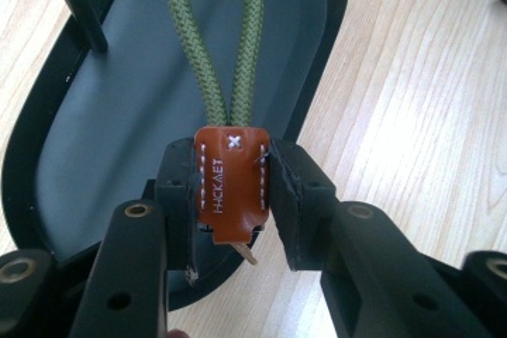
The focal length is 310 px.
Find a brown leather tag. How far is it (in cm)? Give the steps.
Pixel: (231, 147)
Edges: (231, 127), (231, 242)
Apparent span = 242 - 127 = 115 px
True span ≈ 4.0 cm
Depth = focal length × true span / apparent span = 310 × 4.0 / 115 = 10.8 cm
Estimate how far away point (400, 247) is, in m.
0.064
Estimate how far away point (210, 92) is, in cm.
11.3
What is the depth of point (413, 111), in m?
0.228
